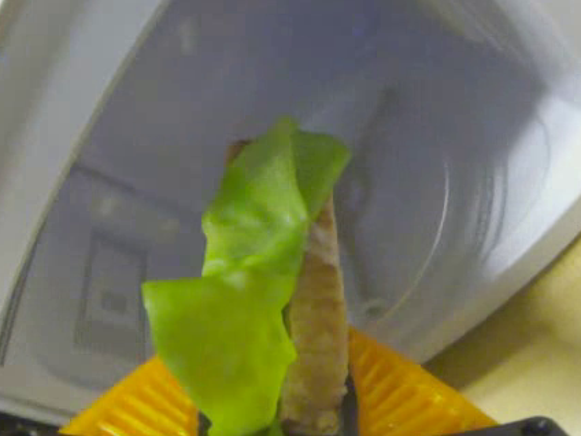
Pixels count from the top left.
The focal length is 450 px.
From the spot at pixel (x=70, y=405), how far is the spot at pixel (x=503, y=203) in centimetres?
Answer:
~23.9 centimeters
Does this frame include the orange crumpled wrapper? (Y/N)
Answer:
N
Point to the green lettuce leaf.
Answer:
(x=241, y=299)
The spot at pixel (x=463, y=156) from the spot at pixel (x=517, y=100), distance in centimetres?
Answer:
~4.6 centimeters
